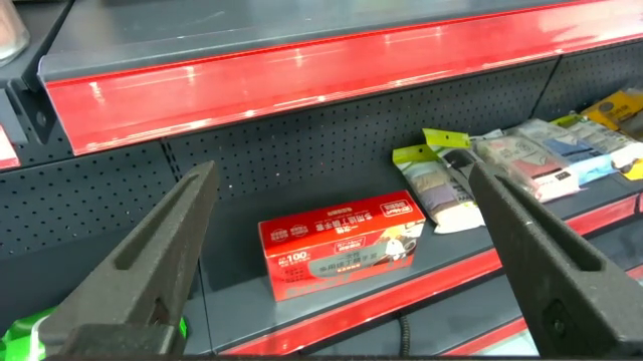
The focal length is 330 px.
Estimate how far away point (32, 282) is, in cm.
56.4
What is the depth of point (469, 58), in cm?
25.1
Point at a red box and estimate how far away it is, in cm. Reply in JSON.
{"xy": [345, 242], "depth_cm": 46.3}
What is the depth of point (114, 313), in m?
0.070
